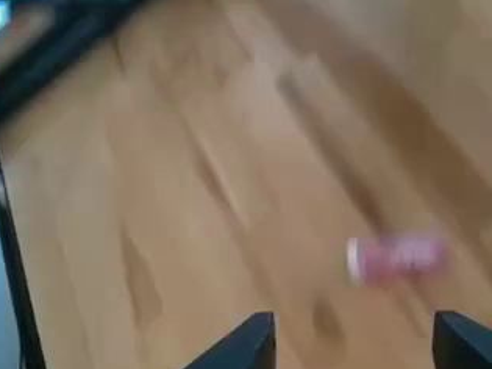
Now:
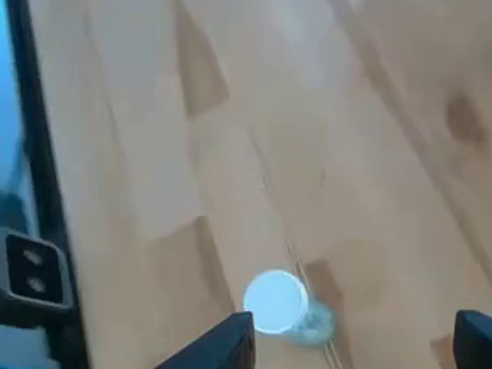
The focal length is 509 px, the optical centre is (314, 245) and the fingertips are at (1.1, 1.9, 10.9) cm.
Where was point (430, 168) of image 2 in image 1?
[304, 362]
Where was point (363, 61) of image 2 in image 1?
[253, 273]
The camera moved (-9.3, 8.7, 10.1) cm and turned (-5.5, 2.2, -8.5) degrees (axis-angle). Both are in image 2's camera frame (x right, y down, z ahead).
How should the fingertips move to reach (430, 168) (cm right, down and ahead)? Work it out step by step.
Match in image 1: (304, 362)
Lens distortion: small
Without the rotation = (304, 362) rotated by (5.5, -2.2, 8.5) degrees = (271, 308)
Parallax in x = 271 - 430 = -159 px
Pixels from centre = 271 - 314 = -43 px
Depth = (focal length * move right - pixels from centre * move ahead) / parallax = (509 * (-9.3) - (-43) * 10.1) / (-159) = (-4733.7 - (-434.3)) / (-159) = -4299.4 / (-159) = 27.0 cm
Right of the camera = (x - centre x) * depth / focal length = (430 - 314) * 27.0 / 509 = 6.2 cm
Down from the camera = (y - centre y) * depth / focal length = (168 - 245) * 27.0 / 509 = -4.1 cm
Offset = (right, down, depth) - fingertips = (6.2, -4.1, 27.0) - (1.1, 1.9, 10.9) = (5.1, -6.0, 16.1) cm
Between the fingers? no
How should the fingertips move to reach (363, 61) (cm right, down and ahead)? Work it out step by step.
Match in image 1: (253, 273)
Lens distortion: small
Without the rotation = (253, 273) rotated by (5.5, -2.2, 8.5) degrees = (233, 213)
Parallax in y = 213 - 61 = 152 px
Pixels from centre = 213 - 245 = -32 px
Depth = (focal length * move down - pixels from centre * move ahead) / parallax = (509 * 8.7 - (-32) * 10.1) / 152 = (4428.3 - (-323.2)) / 152 = 4751.5 / 152 = 31.3 cm
Right of the camera = (x - centre x) * depth / focal length = (363 - 314) * 31.3 / 509 = 3.0 cm
Down from the camera = (y - centre y) * depth / focal length = (61 - 245) * 31.3 / 509 = -11.3 cm
Offset = (right, down, depth) - fingertips = (3.0, -11.3, 31.3) - (1.1, 1.9, 10.9) = (1.9, -13.2, 20.4) cm
Between the fingers? no
